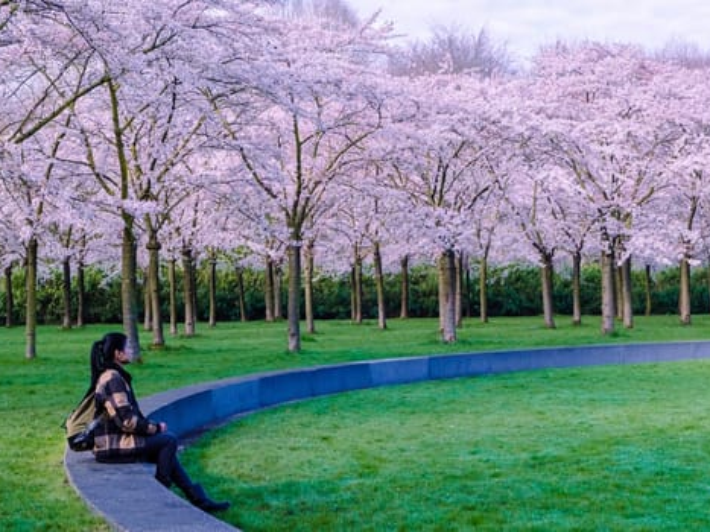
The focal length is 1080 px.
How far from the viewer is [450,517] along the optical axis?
26.6 ft

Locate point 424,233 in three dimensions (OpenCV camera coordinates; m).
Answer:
(1.84, -0.86, 28.39)

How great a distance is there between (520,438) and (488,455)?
129 cm

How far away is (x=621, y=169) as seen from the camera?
33.4 m

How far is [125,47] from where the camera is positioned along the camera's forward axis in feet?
60.3

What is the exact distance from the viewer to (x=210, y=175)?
23.4 m

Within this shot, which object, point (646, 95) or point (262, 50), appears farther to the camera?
point (646, 95)

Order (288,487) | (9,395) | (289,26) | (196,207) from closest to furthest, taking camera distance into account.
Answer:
(288,487)
(9,395)
(289,26)
(196,207)

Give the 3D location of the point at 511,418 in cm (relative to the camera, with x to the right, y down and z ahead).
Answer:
(205, 200, 1414)

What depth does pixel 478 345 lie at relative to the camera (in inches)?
1114

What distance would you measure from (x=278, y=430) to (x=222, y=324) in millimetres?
31171

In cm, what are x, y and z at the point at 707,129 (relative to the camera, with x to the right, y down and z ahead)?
(1121, -433, 3456)

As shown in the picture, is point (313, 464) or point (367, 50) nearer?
point (313, 464)

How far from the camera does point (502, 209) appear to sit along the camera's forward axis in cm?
3729

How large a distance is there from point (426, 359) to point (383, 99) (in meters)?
7.51

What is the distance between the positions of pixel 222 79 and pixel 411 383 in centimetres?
695

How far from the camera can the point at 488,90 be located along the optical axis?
32.4m

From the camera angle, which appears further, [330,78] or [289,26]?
[289,26]

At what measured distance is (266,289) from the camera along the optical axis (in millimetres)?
44881

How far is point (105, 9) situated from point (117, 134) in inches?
185

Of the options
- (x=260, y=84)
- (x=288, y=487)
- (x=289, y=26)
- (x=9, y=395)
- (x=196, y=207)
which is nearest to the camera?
(x=288, y=487)

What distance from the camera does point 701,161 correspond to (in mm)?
31460

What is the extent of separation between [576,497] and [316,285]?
4157 cm
